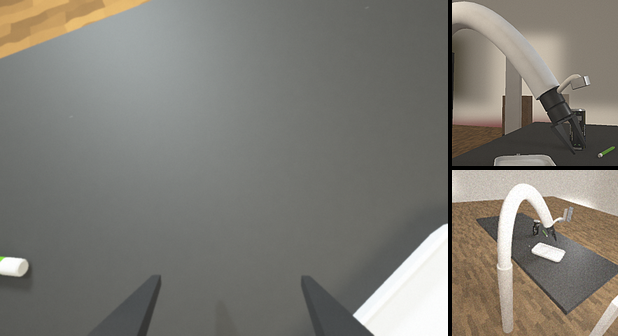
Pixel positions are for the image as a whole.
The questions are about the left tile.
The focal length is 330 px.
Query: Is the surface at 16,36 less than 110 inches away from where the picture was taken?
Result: Yes
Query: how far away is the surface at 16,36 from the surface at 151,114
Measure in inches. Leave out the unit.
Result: 49.8
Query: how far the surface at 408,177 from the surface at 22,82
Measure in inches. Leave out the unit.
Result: 10.8
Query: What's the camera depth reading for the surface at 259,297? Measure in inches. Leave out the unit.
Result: 7.3
